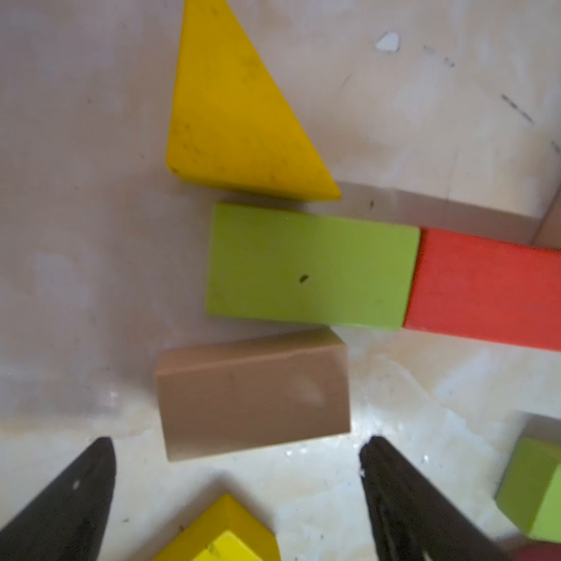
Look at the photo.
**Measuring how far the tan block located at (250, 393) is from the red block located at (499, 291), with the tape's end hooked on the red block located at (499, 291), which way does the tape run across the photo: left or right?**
Left

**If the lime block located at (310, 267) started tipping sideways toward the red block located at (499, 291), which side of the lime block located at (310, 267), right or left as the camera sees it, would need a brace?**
Right

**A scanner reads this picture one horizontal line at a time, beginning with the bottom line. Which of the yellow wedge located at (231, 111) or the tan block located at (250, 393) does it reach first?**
The tan block

